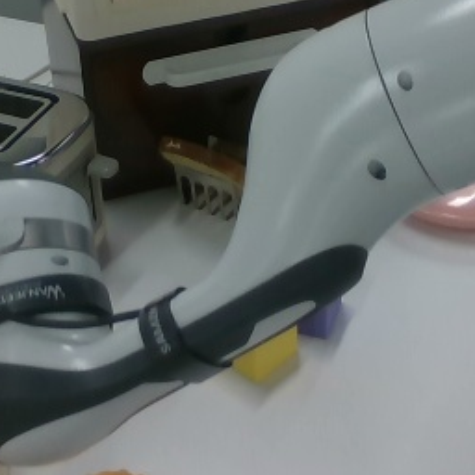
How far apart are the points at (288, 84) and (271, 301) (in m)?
0.114
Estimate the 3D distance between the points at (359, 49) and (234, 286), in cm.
14.0
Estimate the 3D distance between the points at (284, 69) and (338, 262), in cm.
10.6
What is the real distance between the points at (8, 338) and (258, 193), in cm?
16.6
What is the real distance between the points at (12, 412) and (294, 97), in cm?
23.1
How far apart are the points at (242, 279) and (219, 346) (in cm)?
4.1
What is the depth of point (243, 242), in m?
0.597
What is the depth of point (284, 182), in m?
0.588
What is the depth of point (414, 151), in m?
0.577
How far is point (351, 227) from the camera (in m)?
0.586
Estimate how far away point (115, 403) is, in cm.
62.7
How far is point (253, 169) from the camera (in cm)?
60.4
